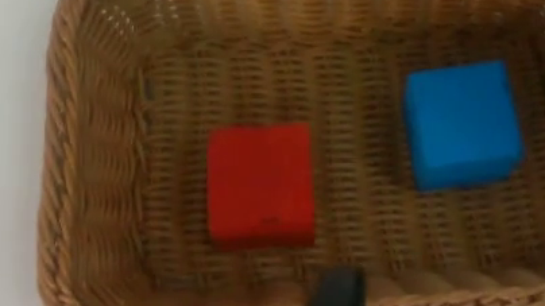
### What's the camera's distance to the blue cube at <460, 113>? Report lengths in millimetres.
404 mm

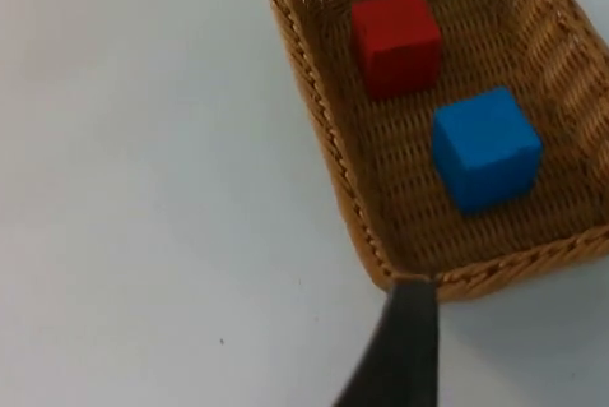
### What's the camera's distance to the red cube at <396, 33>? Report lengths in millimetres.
507 mm

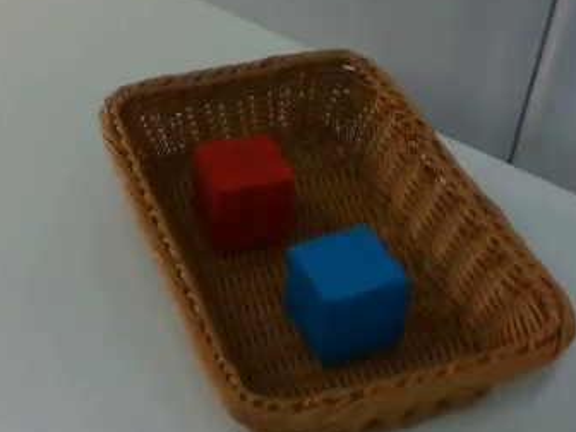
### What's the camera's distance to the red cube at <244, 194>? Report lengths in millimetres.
617 mm

